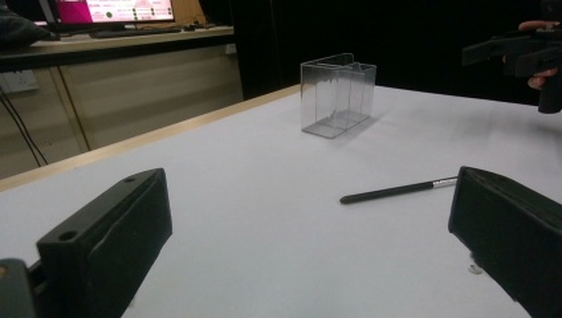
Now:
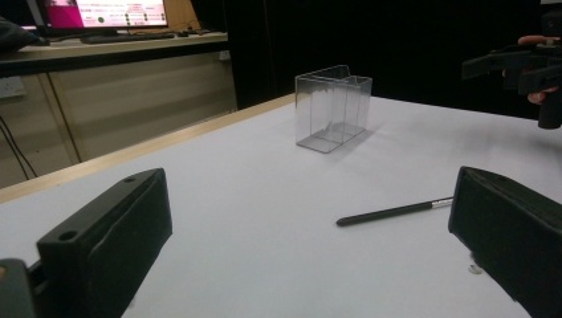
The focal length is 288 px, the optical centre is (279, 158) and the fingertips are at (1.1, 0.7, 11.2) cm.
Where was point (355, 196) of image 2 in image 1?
[359, 177]
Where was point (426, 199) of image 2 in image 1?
[427, 179]
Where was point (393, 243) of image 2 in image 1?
[394, 218]
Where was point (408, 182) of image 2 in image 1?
[411, 164]
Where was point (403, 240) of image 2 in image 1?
[405, 216]
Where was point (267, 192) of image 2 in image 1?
[273, 174]
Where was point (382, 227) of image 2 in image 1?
[384, 204]
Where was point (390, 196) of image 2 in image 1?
[393, 177]
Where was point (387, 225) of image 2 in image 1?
[389, 202]
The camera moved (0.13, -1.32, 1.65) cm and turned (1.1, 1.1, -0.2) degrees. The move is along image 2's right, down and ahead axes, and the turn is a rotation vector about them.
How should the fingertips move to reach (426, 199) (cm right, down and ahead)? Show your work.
In image 1: (427, 179)
Lens distortion: small
With the camera's turn undone = (427, 179) rotated by (-1.1, -1.1, 0.2) degrees = (420, 185)
Parallax in y = 185 - 199 = -14 px
Pixels from centre = 185 - 158 = 27 px
Depth = (focal length × move down - pixels from centre × move ahead) / parallax = (288 × (-1.32) - 27 × 1.65) / (-14) = (-380.16 - 44.55) / (-14) = -424.71 / (-14) = 30.3 cm
Right of the camera = (x - centre x) × depth / focal length = (426 - 279) × 30.3 / 288 = 15.5 cm
Down from the camera = (y - centre y) × depth / focal length = (199 - 158) × 30.3 / 288 = 4.3 cm
Offset = (right, down, depth) - fingertips = (15.5, 4.3, 30.3) - (1.1, 0.7, 11.2) = (14.4, 3.6, 19.1) cm
Would closing now pinch that exact spot? no
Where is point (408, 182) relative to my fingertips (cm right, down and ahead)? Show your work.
In image 1: (411, 164)
Lens distortion: small
With the camera's turn undone = (411, 164) rotated by (-1.1, -1.1, 0.2) degrees = (404, 170)
Parallax in y = 170 - 182 = -12 px
Pixels from centre = 170 - 158 = 12 px
Depth = (focal length × move down - pixels from centre × move ahead) / parallax = (288 × (-1.32) - 12 × 1.65) / (-12) = (-380.16 - 19.8) / (-12) = -399.96 / (-12) = 33.3 cm
Right of the camera = (x - centre x) × depth / focal length = (408 - 279) × 33.3 / 288 = 14.9 cm
Down from the camera = (y - centre y) × depth / focal length = (182 - 158) × 33.3 / 288 = 2.8 cm
Offset = (right, down, depth) - fingertips = (14.9, 2.8, 33.3) - (1.1, 0.7, 11.2) = (13.8, 2.1, 22.1) cm
Would closing now pinch that exact spot? no
